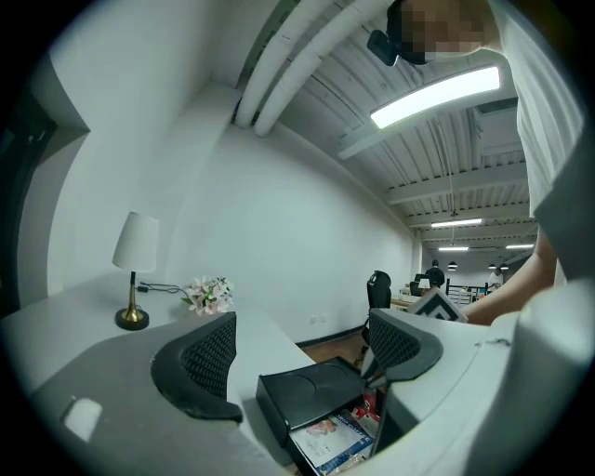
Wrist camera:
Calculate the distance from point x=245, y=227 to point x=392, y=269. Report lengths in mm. 2961
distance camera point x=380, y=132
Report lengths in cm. 116.4
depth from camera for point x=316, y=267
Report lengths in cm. 155.9
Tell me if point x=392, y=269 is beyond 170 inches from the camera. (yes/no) No.
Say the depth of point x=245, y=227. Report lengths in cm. 118.2
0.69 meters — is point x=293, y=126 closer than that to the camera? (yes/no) No.
